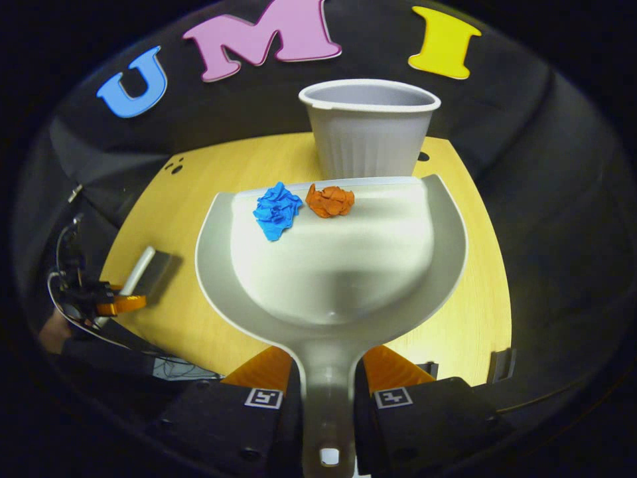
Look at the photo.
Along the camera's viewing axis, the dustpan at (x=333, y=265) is 16.2 cm out.
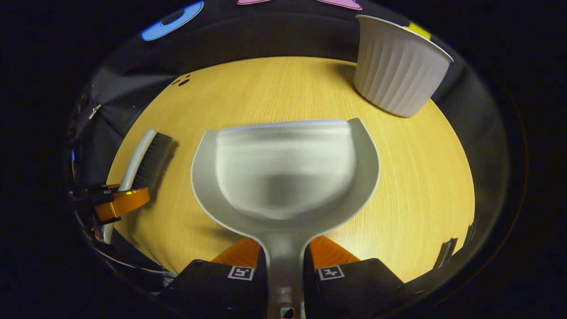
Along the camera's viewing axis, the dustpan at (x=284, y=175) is 17.2 cm out.
